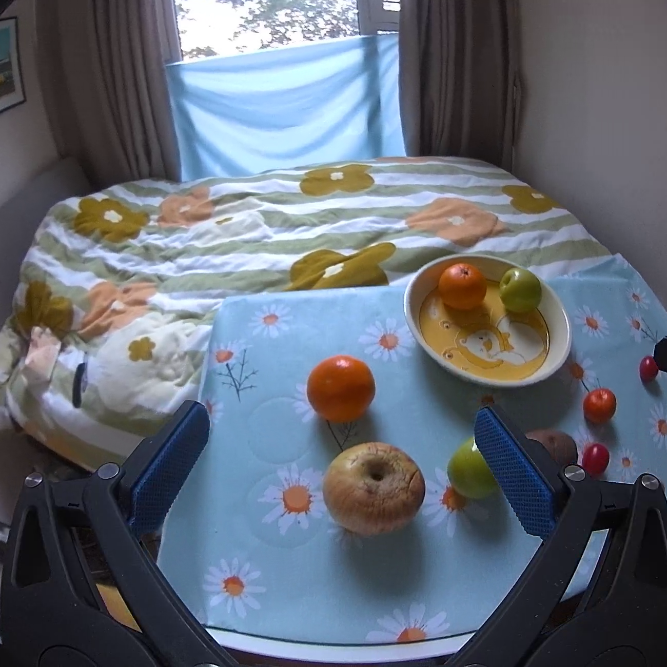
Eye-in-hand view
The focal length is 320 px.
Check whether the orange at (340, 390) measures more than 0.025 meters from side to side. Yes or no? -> yes
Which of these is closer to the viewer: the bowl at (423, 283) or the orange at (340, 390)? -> the orange
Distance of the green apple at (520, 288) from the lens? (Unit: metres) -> about 0.322 meters
